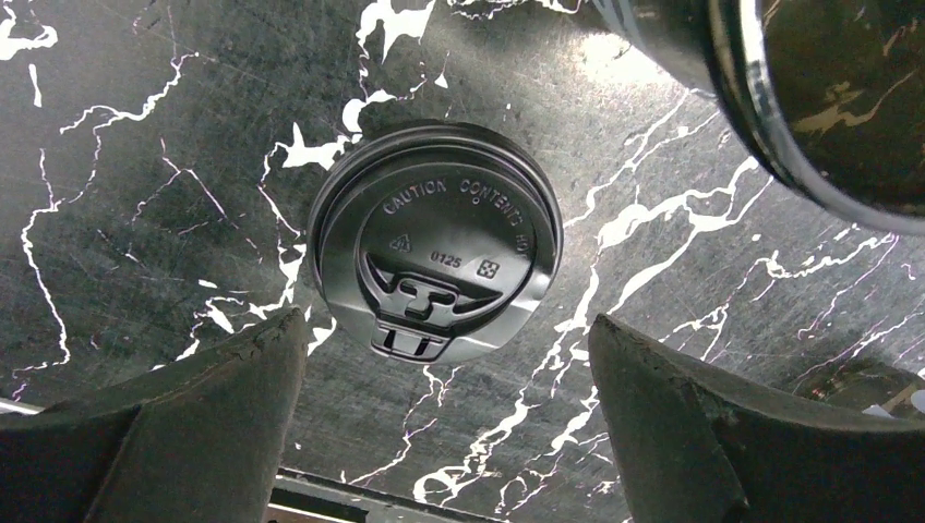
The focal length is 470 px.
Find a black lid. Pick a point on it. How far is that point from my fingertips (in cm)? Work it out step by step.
Where the fingertips would meet: pixel (446, 322), depth ~ 14.9 cm
Black lid: pixel (434, 228), depth ~ 15.0 cm
Ahead = object depth - fingertip depth = 15.0 - 14.9 = 0.1 cm
Right of the fingertips ~ -0.4 cm
Down from the fingertips ~ -3.0 cm
Straight-line distance = sqrt(ahead**2 + right**2 + down**2) = sqrt(0.1**2 + (-0.4)**2 + (-3.0)**2) = 3.0 cm
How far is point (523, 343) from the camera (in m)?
0.203
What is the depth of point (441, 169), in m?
0.141
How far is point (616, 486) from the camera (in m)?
0.273
